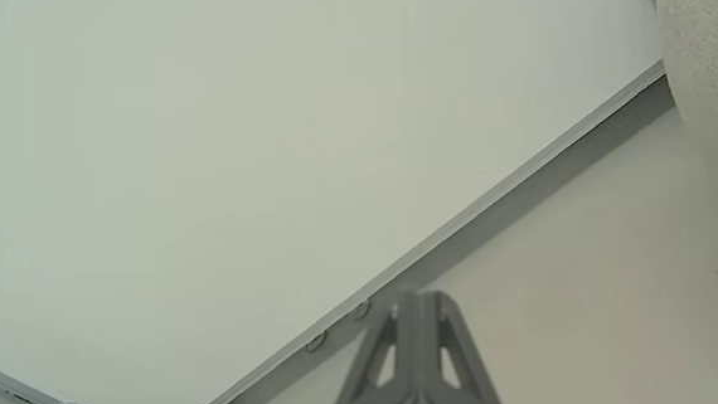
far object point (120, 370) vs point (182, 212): point (120, 370)
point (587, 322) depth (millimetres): 632
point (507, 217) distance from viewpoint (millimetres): 834
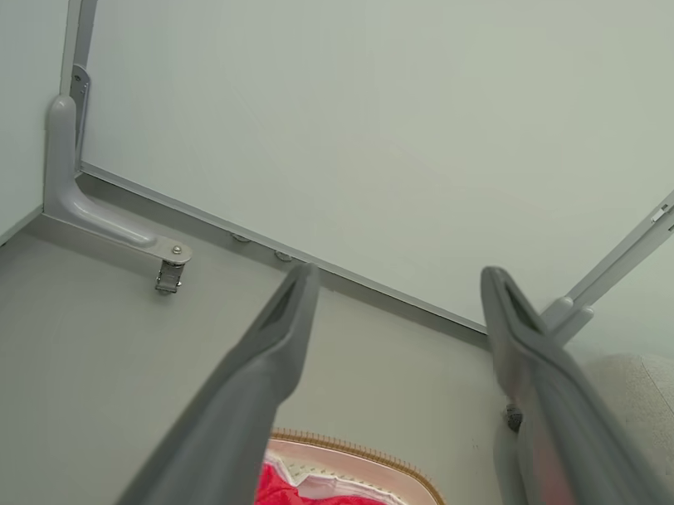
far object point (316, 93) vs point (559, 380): point (316, 93)
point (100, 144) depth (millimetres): 698
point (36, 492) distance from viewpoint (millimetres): 443
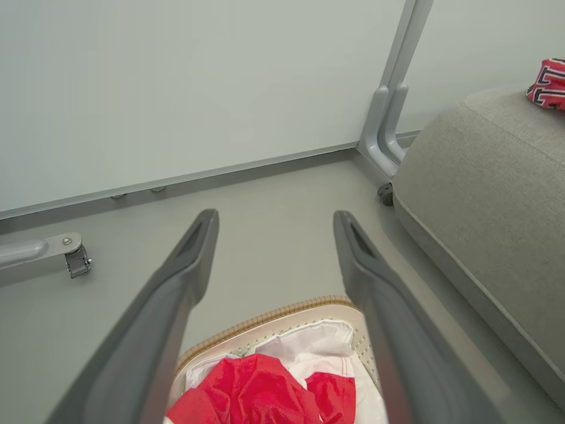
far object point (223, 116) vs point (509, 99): point (223, 116)
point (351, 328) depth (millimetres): 422
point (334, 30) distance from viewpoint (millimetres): 561
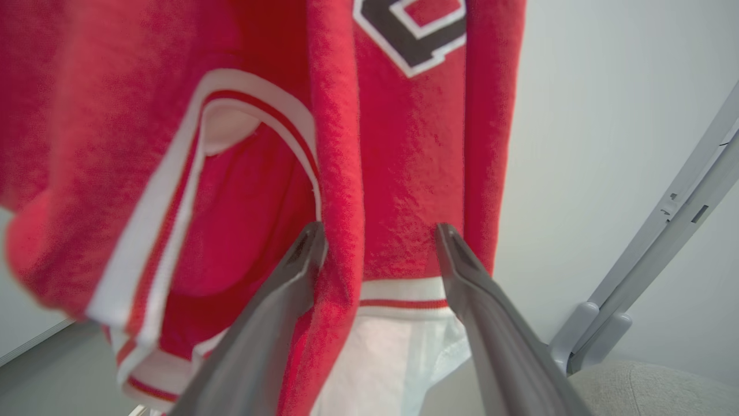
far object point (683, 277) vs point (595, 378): point (683, 277)
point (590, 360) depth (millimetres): 614
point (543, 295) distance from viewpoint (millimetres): 623
